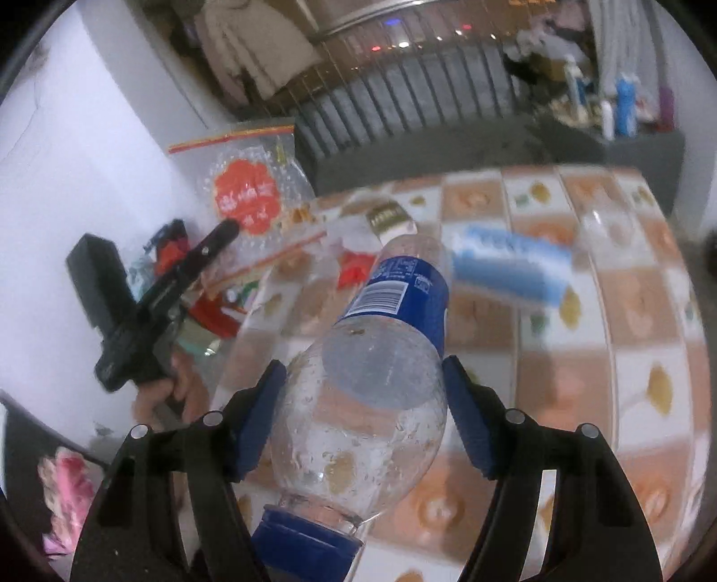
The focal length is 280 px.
(1) camera to the blue pack distance pls
No need to be exact. It may not be in the frame, in which case answer skip.
Solution: 221mm
(2) the spot at pixel x=249, y=101 or the spot at pixel x=246, y=485 nearer to camera
Solution: the spot at pixel x=246, y=485
